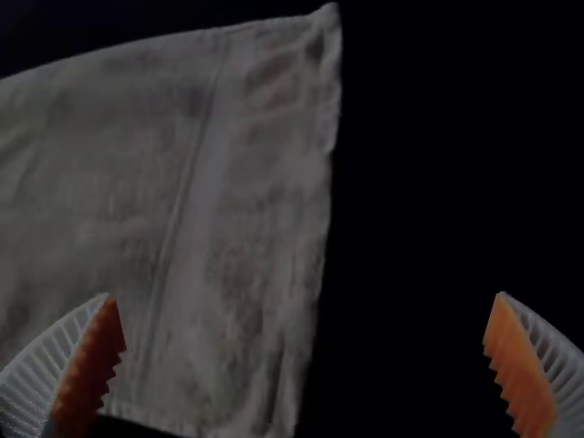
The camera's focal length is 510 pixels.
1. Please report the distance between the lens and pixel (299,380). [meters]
0.223 m
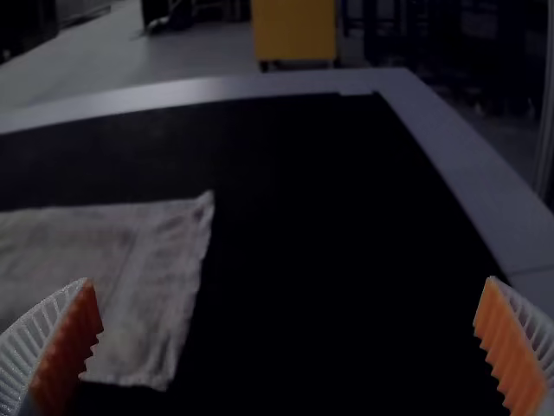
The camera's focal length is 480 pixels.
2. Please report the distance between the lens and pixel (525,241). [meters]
0.449 m
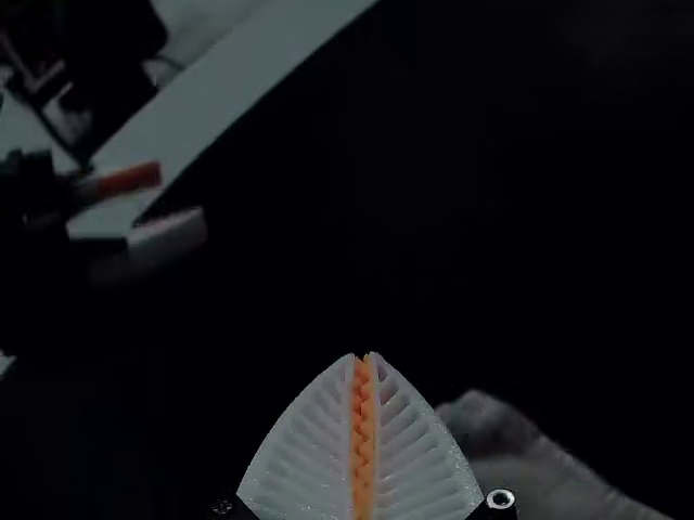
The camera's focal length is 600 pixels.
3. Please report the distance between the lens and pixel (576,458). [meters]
0.237 m
